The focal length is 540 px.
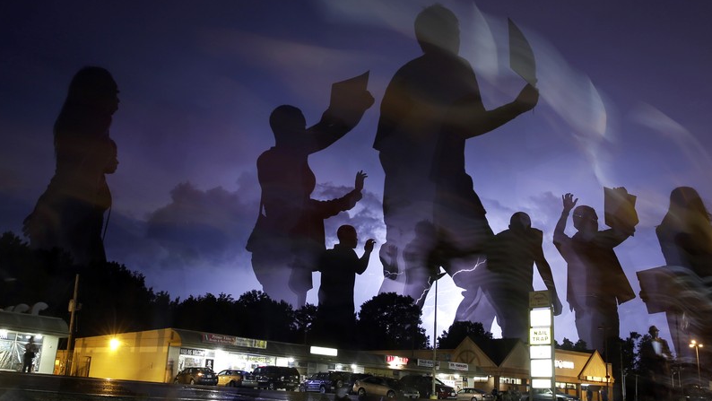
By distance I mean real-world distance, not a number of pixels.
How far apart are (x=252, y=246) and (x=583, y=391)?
4456 cm

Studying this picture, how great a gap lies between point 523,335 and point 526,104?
36026 mm

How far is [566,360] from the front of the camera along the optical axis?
5895 centimetres

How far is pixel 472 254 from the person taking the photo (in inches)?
2827

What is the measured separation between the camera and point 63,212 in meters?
59.8

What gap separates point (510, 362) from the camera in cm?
5475

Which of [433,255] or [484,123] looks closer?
[484,123]

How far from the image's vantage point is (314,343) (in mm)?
74194

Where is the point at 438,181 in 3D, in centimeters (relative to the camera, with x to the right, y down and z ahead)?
(992, -224, 6443)

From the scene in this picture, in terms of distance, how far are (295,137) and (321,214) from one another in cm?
1171

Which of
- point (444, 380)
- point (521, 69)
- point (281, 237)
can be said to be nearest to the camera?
point (521, 69)

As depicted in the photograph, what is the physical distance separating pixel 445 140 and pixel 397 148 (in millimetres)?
5558

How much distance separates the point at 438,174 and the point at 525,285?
884 inches

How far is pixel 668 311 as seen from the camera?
72794mm

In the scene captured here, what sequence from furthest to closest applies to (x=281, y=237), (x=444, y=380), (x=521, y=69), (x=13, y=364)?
(x=281, y=237)
(x=444, y=380)
(x=521, y=69)
(x=13, y=364)

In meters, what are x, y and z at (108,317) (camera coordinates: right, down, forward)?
(-23.90, 11.33, 53.83)

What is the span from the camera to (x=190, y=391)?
7889 mm

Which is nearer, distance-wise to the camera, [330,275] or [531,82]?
[531,82]

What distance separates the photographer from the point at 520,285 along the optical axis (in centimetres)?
7443

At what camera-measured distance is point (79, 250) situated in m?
57.1

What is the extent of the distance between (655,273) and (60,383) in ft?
266

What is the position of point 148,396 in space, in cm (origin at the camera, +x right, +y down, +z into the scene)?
(-198, 188, 527)

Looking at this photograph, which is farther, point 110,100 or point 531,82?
point 110,100
